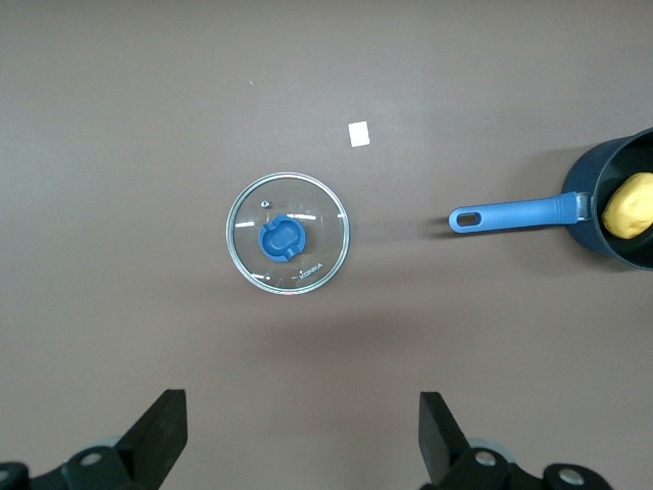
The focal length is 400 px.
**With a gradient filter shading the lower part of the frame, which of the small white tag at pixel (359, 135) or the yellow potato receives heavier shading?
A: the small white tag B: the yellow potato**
B: the yellow potato

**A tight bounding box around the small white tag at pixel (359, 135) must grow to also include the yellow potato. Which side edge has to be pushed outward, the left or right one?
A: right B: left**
A: right

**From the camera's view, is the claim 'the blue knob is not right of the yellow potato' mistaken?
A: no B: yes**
A: no

